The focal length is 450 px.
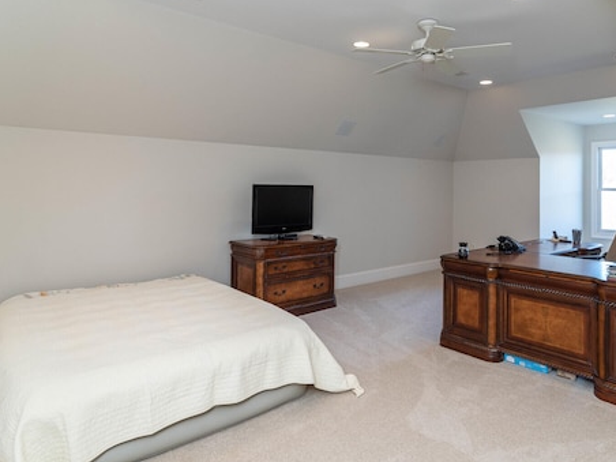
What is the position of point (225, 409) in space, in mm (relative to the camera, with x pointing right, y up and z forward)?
(-475, -1040, 2640)

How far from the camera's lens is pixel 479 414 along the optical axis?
8.98 ft

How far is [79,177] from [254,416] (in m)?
2.81

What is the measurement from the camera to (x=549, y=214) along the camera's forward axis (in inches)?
266

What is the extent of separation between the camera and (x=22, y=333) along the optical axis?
2791 millimetres

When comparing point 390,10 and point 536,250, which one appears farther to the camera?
point 536,250

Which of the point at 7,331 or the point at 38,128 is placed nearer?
the point at 7,331

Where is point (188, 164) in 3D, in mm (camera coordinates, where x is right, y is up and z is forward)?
(-1276, 722, 4895)

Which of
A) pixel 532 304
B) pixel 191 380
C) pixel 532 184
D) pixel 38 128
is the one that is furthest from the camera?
pixel 532 184

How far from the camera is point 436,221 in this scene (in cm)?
756

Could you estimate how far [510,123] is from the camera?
6.18 metres

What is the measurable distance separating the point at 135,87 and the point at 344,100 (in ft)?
7.61

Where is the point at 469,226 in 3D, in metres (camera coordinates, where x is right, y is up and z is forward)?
(2.81, 0.07, 7.58)

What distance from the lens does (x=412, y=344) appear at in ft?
13.2

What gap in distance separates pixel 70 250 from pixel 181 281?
1058 millimetres

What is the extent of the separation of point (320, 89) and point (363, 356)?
9.55 ft

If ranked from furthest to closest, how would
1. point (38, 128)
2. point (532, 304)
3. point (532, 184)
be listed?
point (532, 184)
point (38, 128)
point (532, 304)

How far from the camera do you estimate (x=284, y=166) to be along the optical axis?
18.5 feet

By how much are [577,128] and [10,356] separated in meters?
8.09

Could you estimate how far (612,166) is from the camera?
283 inches

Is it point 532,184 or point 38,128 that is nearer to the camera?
point 38,128

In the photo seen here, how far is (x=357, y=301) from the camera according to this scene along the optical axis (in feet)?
18.1

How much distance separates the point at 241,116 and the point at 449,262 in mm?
2650
